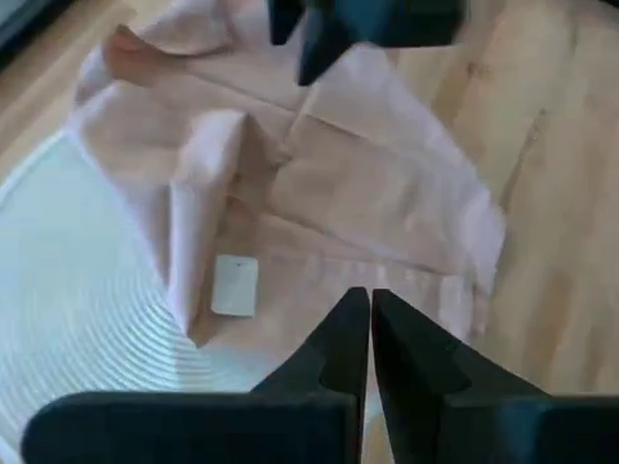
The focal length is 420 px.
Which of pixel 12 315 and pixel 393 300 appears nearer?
pixel 393 300

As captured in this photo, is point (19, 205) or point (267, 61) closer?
point (19, 205)

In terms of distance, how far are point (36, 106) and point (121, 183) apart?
0.11m

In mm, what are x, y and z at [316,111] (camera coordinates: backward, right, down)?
(-437, 8, -126)

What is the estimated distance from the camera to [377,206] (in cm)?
40.8

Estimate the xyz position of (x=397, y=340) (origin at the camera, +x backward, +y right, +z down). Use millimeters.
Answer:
(-78, 17, 21)

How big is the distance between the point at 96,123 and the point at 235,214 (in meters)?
0.16

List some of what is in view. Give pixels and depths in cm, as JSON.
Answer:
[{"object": "white plate", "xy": [57, 309], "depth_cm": 34.2}]

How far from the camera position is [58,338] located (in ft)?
1.10

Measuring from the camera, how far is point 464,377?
6.1cm

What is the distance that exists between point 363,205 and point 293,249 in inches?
3.23

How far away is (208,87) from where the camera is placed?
0.43 meters

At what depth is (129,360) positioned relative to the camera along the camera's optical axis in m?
0.34

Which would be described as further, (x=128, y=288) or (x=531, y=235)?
(x=531, y=235)

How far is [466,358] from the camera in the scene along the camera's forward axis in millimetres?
67

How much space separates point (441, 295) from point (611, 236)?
0.698 ft

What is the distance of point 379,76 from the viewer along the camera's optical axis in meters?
0.46

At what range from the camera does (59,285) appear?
348 millimetres
